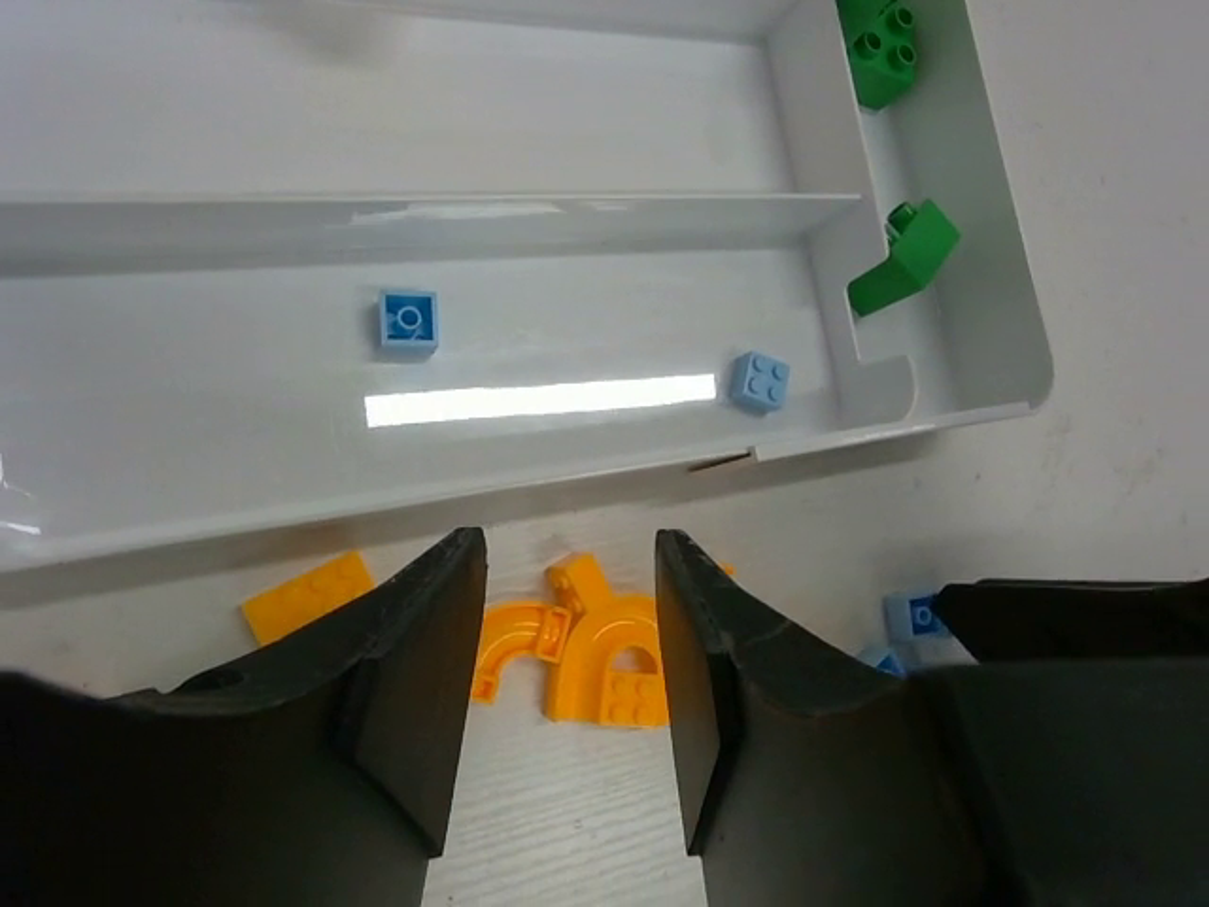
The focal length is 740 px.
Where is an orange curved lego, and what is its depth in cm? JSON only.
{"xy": [522, 628], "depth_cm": 21.7}
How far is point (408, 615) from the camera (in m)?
0.097
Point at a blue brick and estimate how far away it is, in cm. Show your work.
Pixel: (913, 618)
Edge pixels: (887, 620), (934, 613)
Size in the image = √((934 - 887)² + (620 - 613)²) = 48 px
Actual size ≈ 1.8 cm
Distance = focal length · actual size / size in the image = 740 · 1.8 / 48 = 27.8 cm
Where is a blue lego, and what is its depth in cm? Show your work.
Pixel: (762, 376)
Edge pixels: (731, 377), (786, 388)
Size in the image = √((786 - 731)² + (388 - 377)²) = 56 px
Actual size ≈ 2.0 cm
Distance = focal length · actual size / size in the image = 740 · 2.0 / 56 = 26.4 cm
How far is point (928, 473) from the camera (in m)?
0.292
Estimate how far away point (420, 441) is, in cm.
21.6
